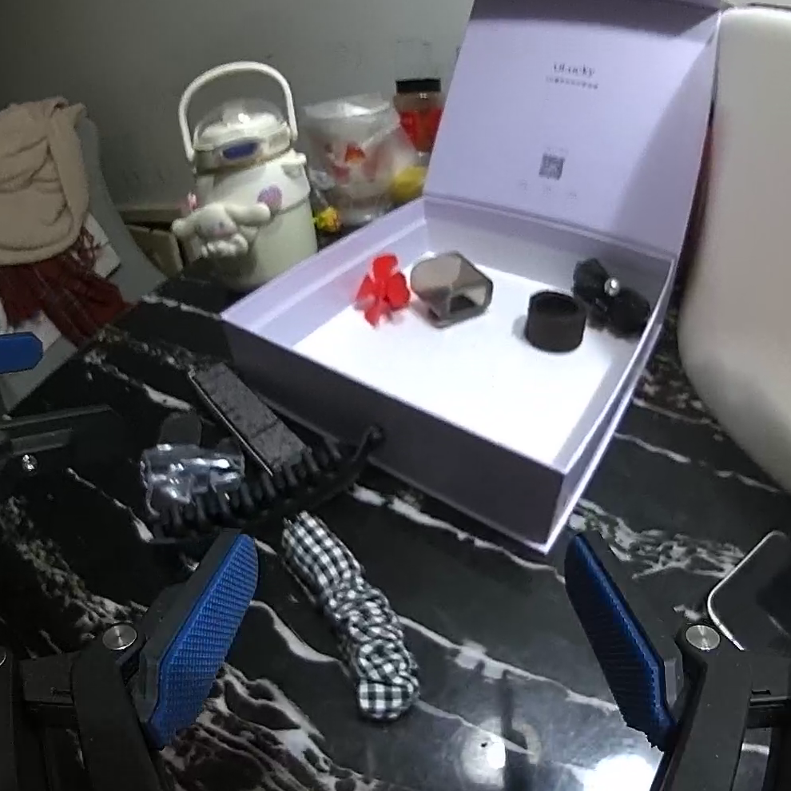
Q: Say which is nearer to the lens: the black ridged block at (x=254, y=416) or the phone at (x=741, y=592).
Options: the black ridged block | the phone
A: the phone
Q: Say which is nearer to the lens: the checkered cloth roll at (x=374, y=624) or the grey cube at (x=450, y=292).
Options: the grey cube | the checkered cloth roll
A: the checkered cloth roll
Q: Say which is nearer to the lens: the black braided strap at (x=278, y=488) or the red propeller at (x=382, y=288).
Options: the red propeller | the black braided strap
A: the black braided strap
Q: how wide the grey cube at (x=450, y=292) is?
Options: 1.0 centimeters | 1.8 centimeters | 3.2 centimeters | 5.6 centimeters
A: 5.6 centimeters
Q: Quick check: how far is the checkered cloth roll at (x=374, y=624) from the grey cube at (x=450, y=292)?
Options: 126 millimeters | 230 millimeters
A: 230 millimeters
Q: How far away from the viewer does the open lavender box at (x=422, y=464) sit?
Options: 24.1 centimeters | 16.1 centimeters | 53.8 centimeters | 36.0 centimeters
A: 24.1 centimeters
